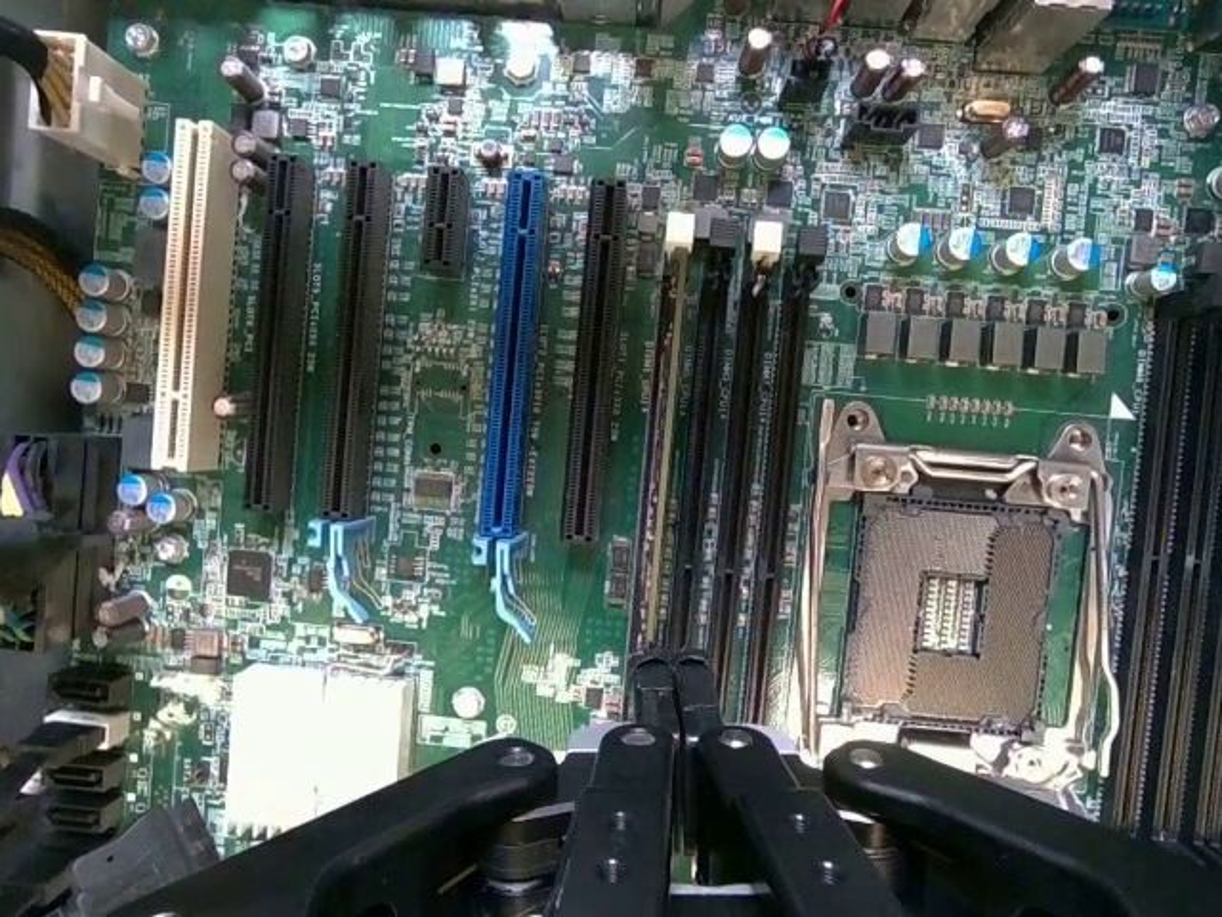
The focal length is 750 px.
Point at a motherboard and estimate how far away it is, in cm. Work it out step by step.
Location: (524, 354)
Opposite edges: (90, 426), (1138, 426)
Span in pixels = 1138 − 90 = 1048 px
Actual span ≈ 27.3 cm
Distance = focal length × actual span / span in pixels = 750 × 27.3 / 1048 = 19.5 cm
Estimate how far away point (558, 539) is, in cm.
19.6
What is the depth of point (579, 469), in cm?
19.0
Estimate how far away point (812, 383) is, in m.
0.192
